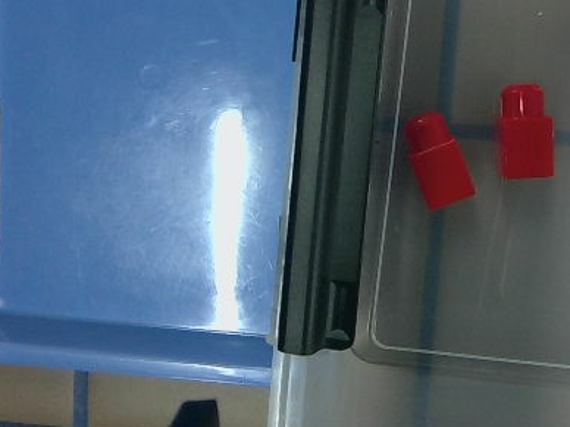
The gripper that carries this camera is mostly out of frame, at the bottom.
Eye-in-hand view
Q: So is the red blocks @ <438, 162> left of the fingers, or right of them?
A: Right.
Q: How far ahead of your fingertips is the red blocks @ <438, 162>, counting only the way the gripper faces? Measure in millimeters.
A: About 262mm.
